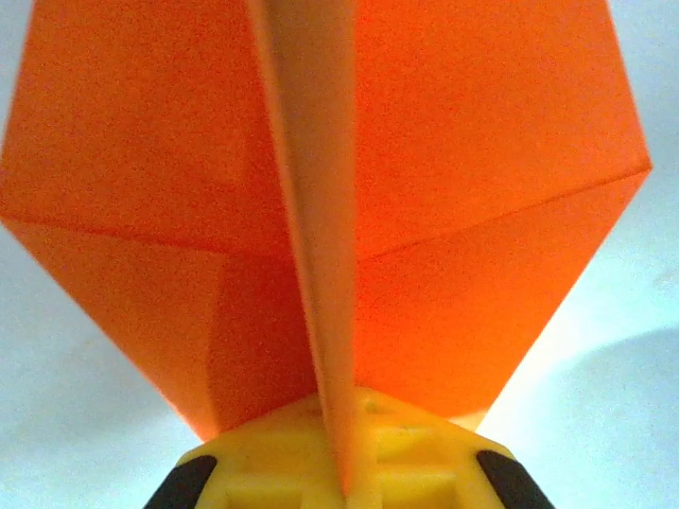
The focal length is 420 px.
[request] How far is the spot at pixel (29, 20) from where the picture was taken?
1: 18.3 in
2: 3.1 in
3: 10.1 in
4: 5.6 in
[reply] 2
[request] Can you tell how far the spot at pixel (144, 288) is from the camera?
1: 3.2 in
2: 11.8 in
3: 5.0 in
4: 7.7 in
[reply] 1
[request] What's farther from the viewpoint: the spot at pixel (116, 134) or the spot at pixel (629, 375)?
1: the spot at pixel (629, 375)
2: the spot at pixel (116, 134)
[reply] 1
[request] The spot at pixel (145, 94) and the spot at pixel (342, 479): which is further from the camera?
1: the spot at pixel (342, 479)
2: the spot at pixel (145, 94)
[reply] 2
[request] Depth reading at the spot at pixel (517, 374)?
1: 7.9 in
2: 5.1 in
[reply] 2
